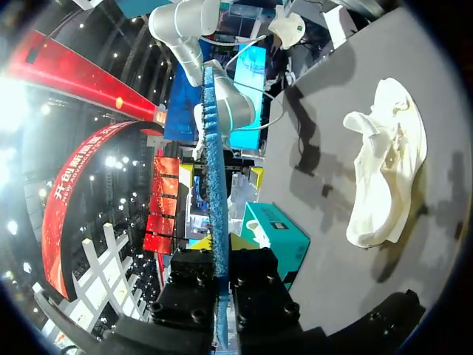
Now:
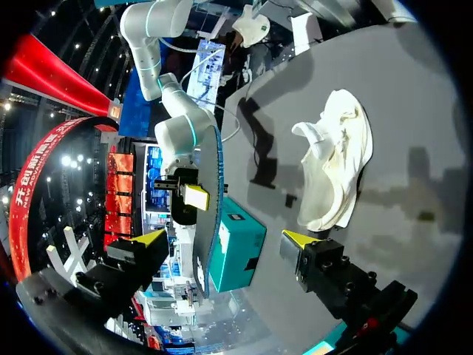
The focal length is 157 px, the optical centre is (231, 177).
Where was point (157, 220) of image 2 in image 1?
[201, 223]
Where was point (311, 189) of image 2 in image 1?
[365, 194]
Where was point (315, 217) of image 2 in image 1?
[367, 230]
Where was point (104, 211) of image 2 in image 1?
[148, 212]
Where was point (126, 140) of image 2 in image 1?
[173, 144]
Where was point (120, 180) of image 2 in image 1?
[165, 182]
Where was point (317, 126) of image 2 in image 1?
[370, 118]
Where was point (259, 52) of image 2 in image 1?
[299, 54]
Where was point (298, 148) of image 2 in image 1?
[349, 149]
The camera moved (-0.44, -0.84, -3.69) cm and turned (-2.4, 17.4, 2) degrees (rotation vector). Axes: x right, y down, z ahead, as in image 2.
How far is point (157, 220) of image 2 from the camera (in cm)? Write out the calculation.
Same point in image 1: (201, 223)
Lens distortion: too large to triangulate
Estimated depth ≈ 639.0 cm
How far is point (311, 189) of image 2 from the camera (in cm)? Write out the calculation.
Same point in image 1: (365, 194)
Lens distortion: too large to triangulate
Estimated depth ≈ 27.3 cm
